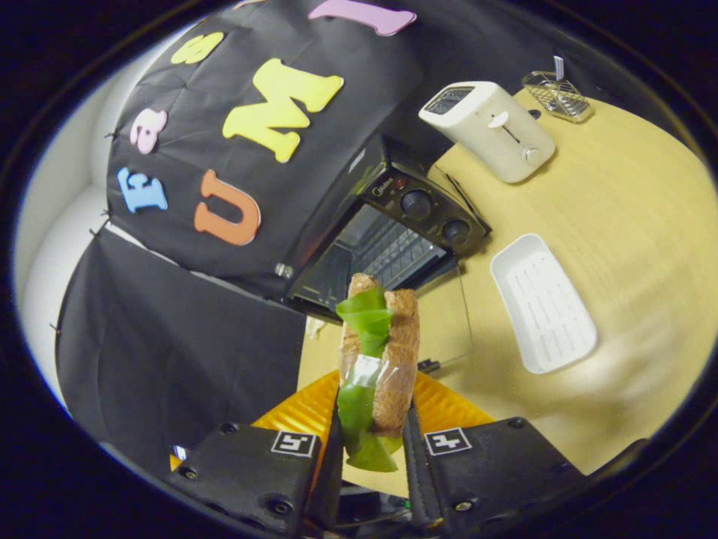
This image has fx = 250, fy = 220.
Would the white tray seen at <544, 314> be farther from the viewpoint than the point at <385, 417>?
Yes

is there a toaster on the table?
Yes, there's a pale toaster on the table.

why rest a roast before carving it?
So it keeps more of its juices

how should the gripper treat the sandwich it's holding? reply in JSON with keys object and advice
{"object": "sandwich", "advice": "Grip lightly so the bread isn't crushed, and keep it level so the filling doesn't slip out."}

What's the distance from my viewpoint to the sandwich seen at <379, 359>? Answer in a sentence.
Seen from the camera, the sandwich seen at <379, 359> lies at a depth of 9.8 cm.

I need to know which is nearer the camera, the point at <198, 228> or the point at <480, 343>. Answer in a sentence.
Comparing the point at <198, 228> and the point at <480, 343>, the smaller distance from the camera belongs to the point at <480, 343>.

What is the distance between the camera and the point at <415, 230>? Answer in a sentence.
From the viewpoint of this photo, the point at <415, 230> is 30.5 cm away.

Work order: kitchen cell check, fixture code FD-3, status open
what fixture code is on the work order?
The fixture code is FD-3.

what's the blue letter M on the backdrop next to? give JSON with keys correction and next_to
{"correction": "The M is yellow, not blue.", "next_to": "an orange U"}

